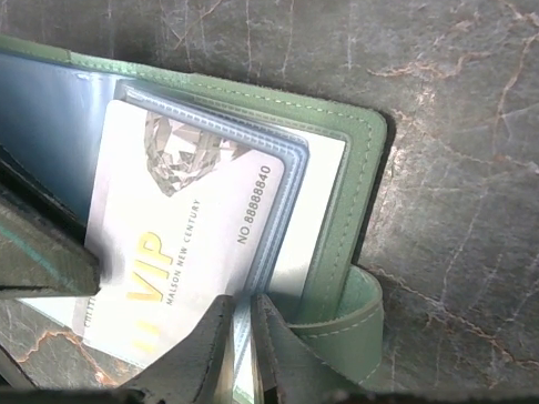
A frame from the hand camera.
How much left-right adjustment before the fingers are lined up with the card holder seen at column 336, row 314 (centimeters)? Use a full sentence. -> Measured sideways from the fingers, the position of the card holder seen at column 336, row 314 is 2.7 cm right.
